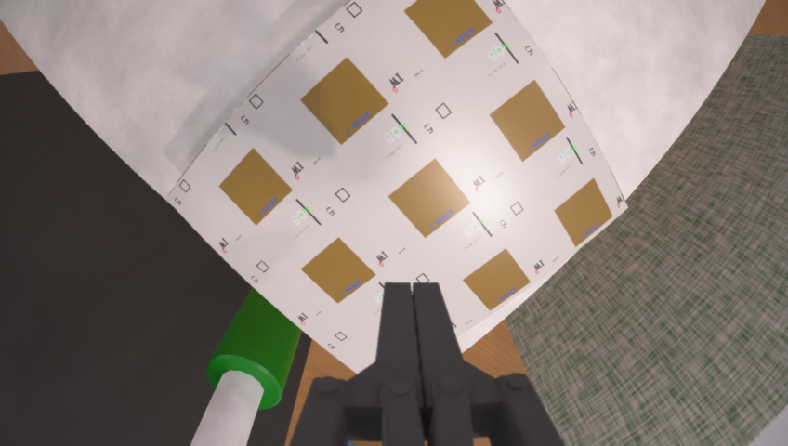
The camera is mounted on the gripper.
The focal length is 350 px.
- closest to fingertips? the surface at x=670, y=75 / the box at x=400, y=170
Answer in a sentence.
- It's the box that's closer.
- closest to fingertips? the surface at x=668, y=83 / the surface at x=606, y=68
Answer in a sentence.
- It's the surface at x=606, y=68 that's closer.
